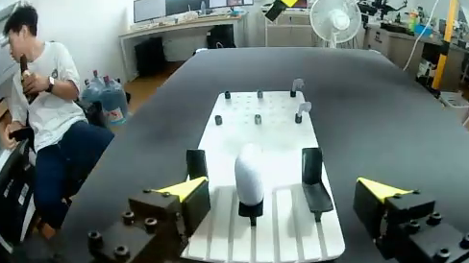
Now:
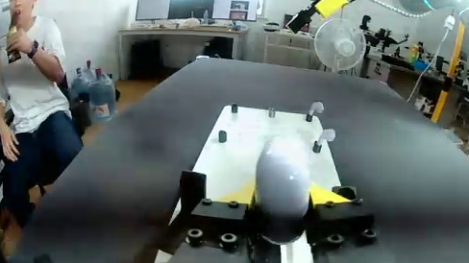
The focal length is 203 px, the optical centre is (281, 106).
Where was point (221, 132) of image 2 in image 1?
[217, 117]
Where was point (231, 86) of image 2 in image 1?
[225, 75]
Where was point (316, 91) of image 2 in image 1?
[306, 68]
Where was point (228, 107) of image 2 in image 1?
[222, 95]
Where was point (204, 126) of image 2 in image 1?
[203, 112]
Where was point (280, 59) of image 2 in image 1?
[282, 37]
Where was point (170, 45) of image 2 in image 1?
[172, 40]
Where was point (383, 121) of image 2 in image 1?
[370, 90]
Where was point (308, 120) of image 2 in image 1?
[293, 96]
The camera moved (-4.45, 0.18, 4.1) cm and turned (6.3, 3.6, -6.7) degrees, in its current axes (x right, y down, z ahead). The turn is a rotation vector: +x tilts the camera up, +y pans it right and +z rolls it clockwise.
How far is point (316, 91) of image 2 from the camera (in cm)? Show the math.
In image 1: (306, 68)
Lens distortion: small
With the camera's turn undone = (306, 68) rotated by (-6.3, -3.6, 6.7) degrees = (296, 93)
Shift in x = 296 − 316 = -20 px
Pixels from centre = 296 − 281 = 15 px
Depth = (focal length × move right − pixels from centre × move ahead) ÷ shift = (203 × (-4.45) − 15 × 4.1) ÷ (-20) = (-903.35 − 61.5) ÷ (-20) = -964.85 ÷ (-20) = 48.2 cm
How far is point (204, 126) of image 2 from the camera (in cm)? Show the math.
In image 1: (203, 112)
Lens distortion: small
With the camera's turn undone = (203, 112) rotated by (-6.3, -3.6, 6.7) degrees = (186, 125)
Shift in x = 186 − 204 = -18 px
Pixels from centre = 186 − 281 = -95 px
Depth = (focal length × move right − pixels from centre × move ahead) ÷ shift = (203 × (-4.45) − (-95) × 4.1) ÷ (-18) = (-903.35 − (-389.5)) ÷ (-18) = -513.85 ÷ (-18) = 28.5 cm
